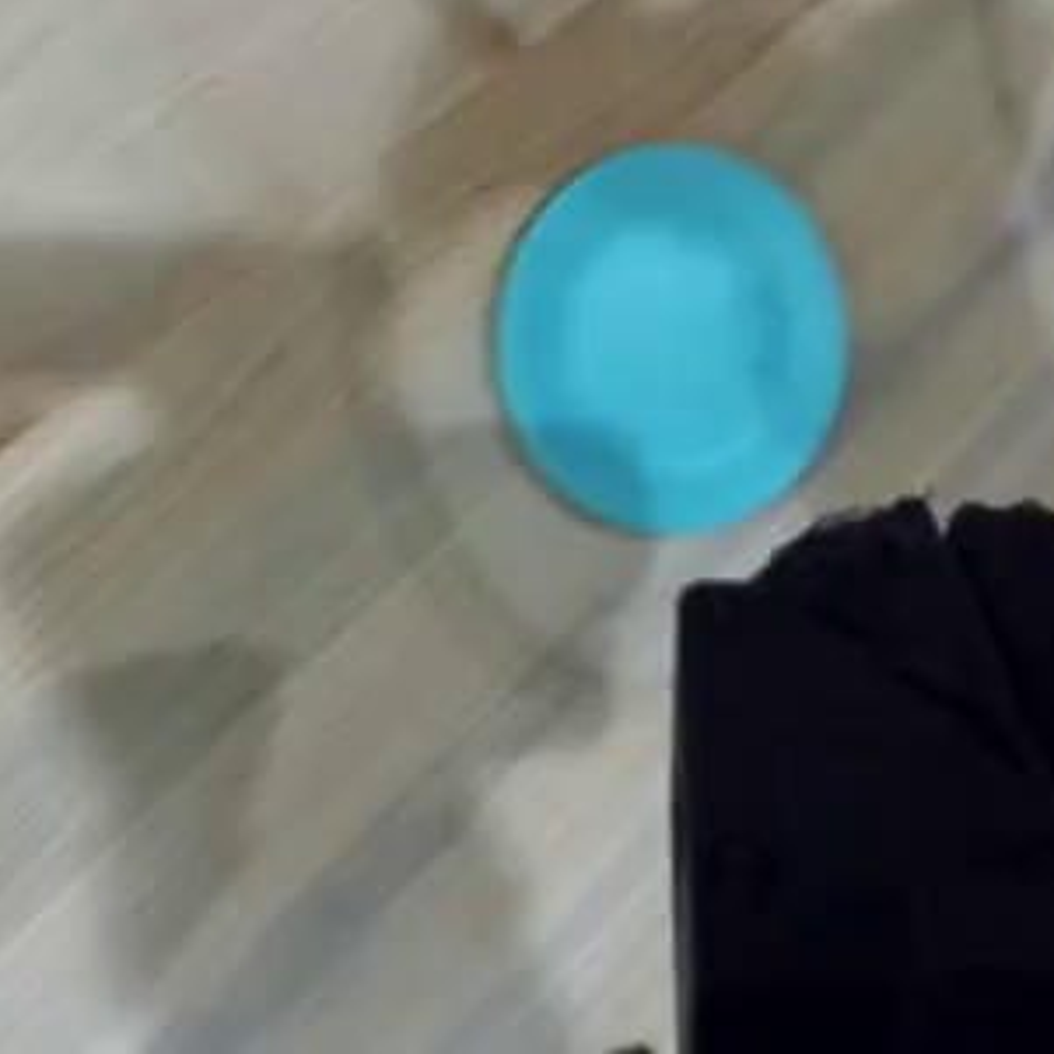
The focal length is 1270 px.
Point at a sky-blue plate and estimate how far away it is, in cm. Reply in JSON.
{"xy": [670, 313], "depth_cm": 38.5}
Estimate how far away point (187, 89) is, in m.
0.33
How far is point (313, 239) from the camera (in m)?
0.34
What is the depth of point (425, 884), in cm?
35.8
